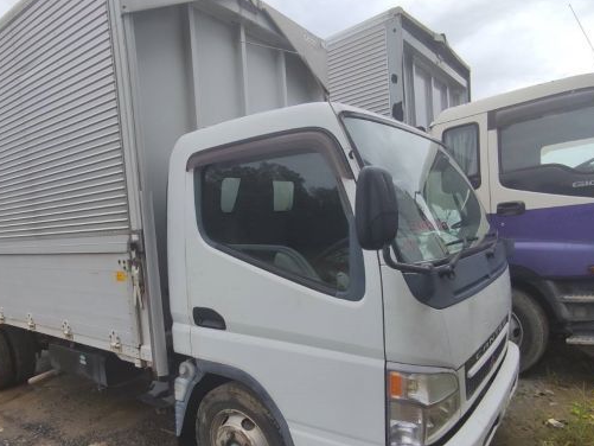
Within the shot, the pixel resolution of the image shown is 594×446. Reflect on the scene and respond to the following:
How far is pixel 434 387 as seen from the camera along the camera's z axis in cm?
185

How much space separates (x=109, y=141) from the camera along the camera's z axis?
2635 millimetres

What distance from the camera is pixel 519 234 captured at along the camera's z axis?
163 inches

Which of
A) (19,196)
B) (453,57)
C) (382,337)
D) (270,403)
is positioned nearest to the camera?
(382,337)

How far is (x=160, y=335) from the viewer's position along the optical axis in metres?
2.59

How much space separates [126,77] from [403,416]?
2.28 m

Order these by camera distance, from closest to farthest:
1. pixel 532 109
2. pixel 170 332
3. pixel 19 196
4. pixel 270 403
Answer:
pixel 270 403, pixel 170 332, pixel 19 196, pixel 532 109

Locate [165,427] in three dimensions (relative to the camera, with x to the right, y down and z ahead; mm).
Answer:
(-1157, 1791, 3589)

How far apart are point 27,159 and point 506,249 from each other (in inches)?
142

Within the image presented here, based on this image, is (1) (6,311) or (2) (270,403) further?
(1) (6,311)

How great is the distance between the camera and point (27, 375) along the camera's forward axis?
455cm

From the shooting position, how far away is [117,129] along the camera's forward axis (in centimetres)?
257

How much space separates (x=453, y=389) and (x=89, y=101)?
263cm

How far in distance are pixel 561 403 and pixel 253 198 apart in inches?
126

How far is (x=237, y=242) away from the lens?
237cm

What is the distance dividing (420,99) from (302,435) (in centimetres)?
564

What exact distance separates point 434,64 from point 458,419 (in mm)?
5923

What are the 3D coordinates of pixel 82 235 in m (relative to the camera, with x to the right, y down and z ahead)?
(-1.47, 0.09, 2.91)

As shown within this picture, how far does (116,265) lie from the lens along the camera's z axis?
269cm

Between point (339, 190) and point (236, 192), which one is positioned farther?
point (236, 192)

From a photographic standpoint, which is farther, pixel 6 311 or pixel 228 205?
pixel 6 311

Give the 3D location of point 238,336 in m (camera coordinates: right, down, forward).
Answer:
(-0.32, 0.62, 2.30)

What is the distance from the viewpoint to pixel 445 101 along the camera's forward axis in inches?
296
